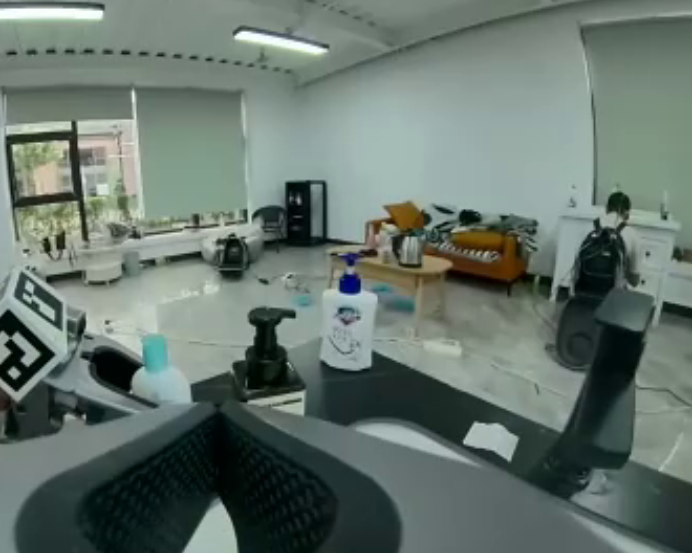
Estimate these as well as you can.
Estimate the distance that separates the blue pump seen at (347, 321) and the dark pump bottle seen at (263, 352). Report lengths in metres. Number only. 0.16
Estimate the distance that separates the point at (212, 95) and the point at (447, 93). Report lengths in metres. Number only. 3.30
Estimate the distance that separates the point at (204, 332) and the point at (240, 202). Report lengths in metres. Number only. 3.25
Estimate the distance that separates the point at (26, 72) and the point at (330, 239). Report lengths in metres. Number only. 5.10
